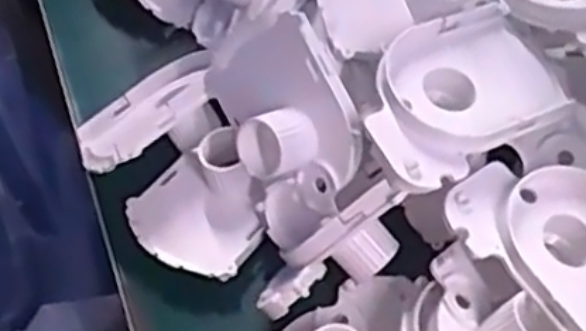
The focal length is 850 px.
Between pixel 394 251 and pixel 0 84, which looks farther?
pixel 0 84

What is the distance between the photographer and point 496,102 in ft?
1.184

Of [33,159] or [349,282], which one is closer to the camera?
[349,282]

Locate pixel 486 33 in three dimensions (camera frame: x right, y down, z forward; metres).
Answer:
(0.089, -0.061, 0.387)

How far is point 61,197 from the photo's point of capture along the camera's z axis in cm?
69.0

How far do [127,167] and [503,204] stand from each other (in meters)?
0.189

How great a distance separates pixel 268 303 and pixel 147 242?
0.075m

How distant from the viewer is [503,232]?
34.0 centimetres

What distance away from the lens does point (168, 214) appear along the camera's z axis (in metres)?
0.425

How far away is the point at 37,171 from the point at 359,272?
15.87 inches

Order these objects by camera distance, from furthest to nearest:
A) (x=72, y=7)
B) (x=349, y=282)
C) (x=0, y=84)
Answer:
(x=0, y=84) > (x=72, y=7) > (x=349, y=282)

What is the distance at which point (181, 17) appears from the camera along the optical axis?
0.502 m

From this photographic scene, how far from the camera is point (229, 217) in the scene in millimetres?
417

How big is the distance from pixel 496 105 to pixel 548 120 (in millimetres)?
24

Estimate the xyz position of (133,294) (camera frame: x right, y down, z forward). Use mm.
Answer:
(-78, 63, 418)

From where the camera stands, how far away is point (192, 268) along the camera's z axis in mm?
404

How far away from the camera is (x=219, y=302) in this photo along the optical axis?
0.406m

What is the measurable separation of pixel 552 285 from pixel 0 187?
0.562m

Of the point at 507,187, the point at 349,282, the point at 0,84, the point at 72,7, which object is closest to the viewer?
the point at 507,187

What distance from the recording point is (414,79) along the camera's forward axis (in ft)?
1.190

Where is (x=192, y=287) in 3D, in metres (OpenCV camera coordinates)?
(-0.048, 0.058, 0.409)

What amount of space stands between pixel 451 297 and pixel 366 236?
5.3cm

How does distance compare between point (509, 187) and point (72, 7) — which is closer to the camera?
point (509, 187)
